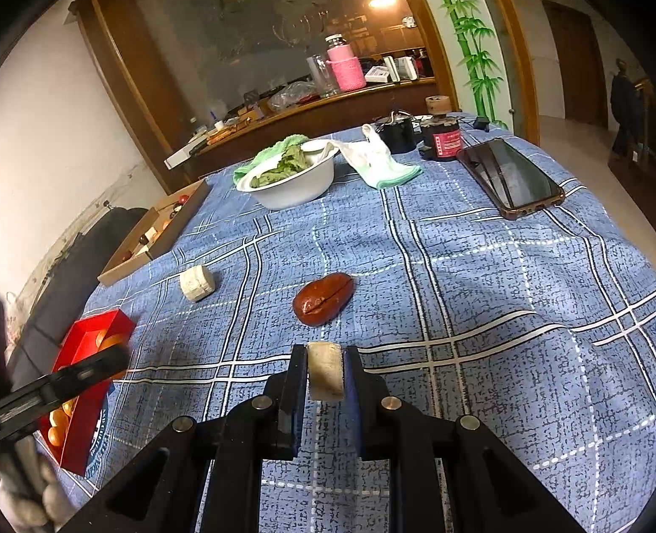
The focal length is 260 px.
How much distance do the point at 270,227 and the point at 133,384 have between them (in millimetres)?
243

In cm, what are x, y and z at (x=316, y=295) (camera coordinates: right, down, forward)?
(-0.8, 1.9, 17.3)

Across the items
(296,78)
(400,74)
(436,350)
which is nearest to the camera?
(436,350)

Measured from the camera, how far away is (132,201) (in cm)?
126.7

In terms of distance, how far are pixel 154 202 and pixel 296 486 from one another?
1.811m

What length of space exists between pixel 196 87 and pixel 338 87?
2.729 feet

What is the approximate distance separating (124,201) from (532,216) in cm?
182.7

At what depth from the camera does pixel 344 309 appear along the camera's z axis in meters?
0.187

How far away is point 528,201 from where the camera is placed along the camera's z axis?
7.24 inches

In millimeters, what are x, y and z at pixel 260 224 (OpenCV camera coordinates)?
(-82, -52, 308)

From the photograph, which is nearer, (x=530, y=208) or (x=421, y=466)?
(x=421, y=466)

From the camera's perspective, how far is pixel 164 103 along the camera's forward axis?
0.946 meters

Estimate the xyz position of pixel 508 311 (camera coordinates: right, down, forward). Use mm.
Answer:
(112, 25, 130)

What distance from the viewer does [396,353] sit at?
14.7 cm

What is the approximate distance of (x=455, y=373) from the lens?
0.124 metres

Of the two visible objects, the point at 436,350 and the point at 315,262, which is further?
the point at 315,262

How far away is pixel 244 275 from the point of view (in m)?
0.266

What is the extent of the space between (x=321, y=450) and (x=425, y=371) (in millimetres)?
74

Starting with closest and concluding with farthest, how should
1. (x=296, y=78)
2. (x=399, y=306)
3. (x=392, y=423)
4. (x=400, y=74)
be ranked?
(x=392, y=423), (x=399, y=306), (x=400, y=74), (x=296, y=78)

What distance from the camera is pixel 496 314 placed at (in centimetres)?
13.3

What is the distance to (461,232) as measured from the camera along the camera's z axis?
0.169 m

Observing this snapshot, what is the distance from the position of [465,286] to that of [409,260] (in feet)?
0.170

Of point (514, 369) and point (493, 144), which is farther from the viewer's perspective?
point (493, 144)
